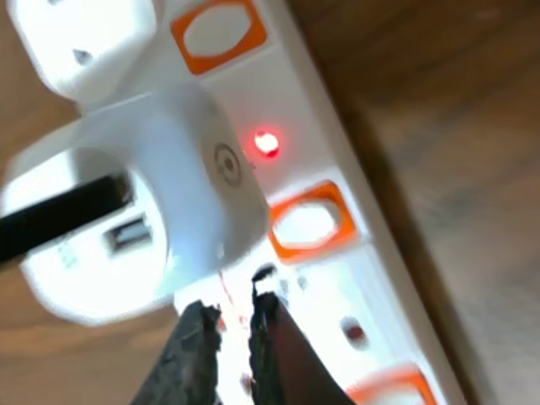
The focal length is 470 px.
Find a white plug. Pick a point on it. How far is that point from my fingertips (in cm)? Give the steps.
Where the fingertips would meet: pixel (215, 338), depth ≈ 9.5 cm
White plug: pixel (157, 139), depth ≈ 9.7 cm
Forward = object depth - fingertip depth = 9.7 - 9.5 = 0.2 cm
Right of the fingertips ≈ -1.2 cm
Down from the fingertips ≈ -4.0 cm
Straight-line distance = sqrt(forward^2 + right^2 + down^2) = sqrt(0.2^2 + (-1.2)^2 + (-4.0)^2) = 4.2 cm
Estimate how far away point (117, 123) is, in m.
0.102
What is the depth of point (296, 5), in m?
0.131
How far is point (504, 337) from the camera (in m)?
0.129
